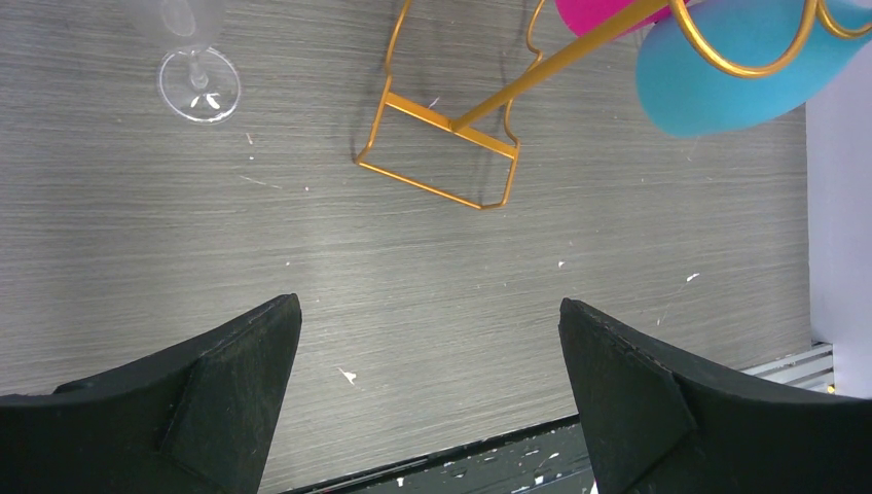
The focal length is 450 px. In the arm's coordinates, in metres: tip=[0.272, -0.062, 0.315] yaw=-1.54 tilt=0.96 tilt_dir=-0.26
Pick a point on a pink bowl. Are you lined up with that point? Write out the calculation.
Pink bowl: pixel (579, 21)
Spot straight below the gripper: (312, 276)
Error right in the image ≈ 0.174 m
Error up in the image ≈ 0.196 m
Image right, in the arm's axes = (cos(yaw), sin(yaw)) = (cos(-1.54), sin(-1.54)) = (0.031, -1.000)
Image up, in the arm's axes = (-sin(yaw), cos(yaw)) = (1.000, 0.031)
Move = error right × image right + error up × image up = 0.174 × (0.031, -1.000) + 0.196 × (1.000, 0.031) = (0.201, -0.168) m
Goal = tip + move = (0.272, -0.062) + (0.201, -0.168) = (0.473, -0.230) m
Distance to move = √(0.201² + (-0.168)²) = 0.262 m
Lined up (within 0.02 m)? 0.262 ≥ 0.02, so no
